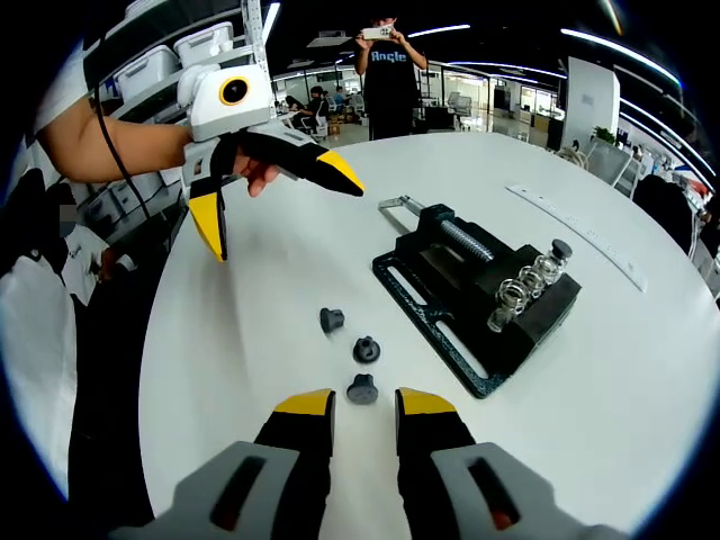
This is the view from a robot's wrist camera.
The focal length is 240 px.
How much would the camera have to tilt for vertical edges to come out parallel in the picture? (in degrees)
about 42 degrees
